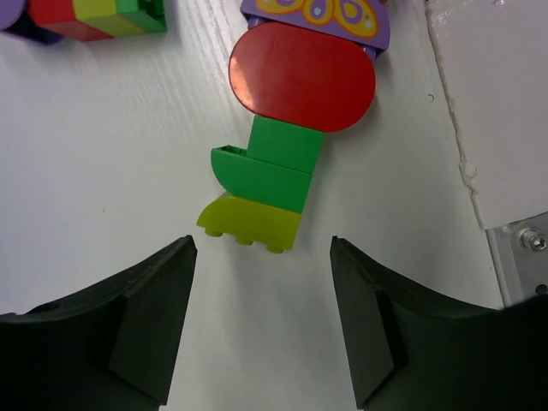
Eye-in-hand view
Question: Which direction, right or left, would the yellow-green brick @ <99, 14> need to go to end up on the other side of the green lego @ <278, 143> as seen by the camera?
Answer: Right

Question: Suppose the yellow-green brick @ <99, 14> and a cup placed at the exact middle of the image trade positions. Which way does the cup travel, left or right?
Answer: Left

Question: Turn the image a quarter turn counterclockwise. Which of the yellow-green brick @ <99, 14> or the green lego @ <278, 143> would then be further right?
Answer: The green lego

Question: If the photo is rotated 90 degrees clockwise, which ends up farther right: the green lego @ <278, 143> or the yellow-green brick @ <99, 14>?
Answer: The yellow-green brick

